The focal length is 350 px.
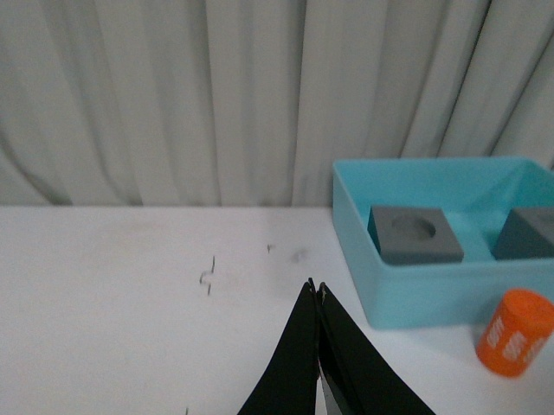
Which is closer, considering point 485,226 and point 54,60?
point 54,60

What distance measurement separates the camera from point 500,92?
0.473 m

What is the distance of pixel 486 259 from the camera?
0.487 metres

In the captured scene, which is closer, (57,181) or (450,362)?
(450,362)

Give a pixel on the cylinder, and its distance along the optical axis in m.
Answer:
(515, 333), 0.311 m

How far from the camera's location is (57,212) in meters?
0.584

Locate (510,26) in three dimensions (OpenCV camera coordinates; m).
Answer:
(0.287, -0.229, 0.421)

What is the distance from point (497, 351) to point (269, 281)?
0.846 feet

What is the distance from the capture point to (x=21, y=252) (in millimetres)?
500

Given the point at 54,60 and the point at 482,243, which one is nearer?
the point at 54,60

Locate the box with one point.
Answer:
(408, 285)

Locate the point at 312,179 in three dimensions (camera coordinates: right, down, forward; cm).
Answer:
(5.7, -5.3, 55.6)

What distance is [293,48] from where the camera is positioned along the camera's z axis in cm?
44.0

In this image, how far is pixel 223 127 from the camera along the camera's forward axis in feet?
1.627

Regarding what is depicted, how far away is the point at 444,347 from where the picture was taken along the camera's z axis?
372mm

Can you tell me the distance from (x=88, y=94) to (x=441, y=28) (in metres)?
0.471

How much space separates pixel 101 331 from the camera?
1.272 ft

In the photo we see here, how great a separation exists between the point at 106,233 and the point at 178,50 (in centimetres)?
29.4

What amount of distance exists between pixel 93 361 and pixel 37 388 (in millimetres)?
51
